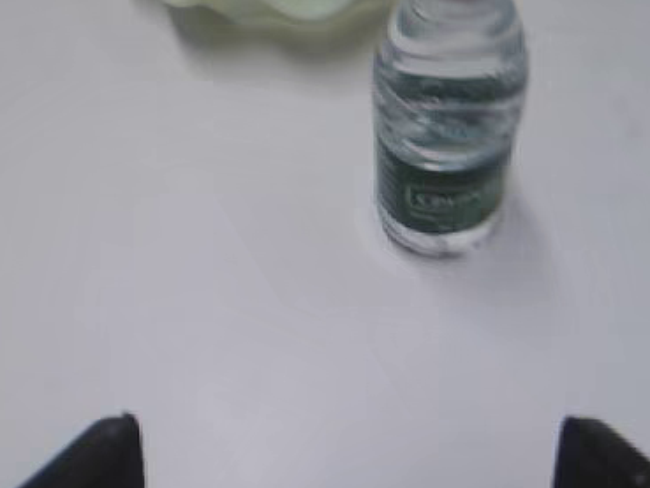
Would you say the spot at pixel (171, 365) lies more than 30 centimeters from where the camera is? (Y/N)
Y
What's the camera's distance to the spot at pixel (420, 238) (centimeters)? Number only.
37.1
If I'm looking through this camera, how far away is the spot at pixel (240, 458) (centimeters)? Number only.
35.9
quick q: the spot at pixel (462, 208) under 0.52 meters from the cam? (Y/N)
Y
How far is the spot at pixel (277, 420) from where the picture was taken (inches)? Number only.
14.4
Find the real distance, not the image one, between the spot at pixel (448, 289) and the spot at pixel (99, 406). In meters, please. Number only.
0.161
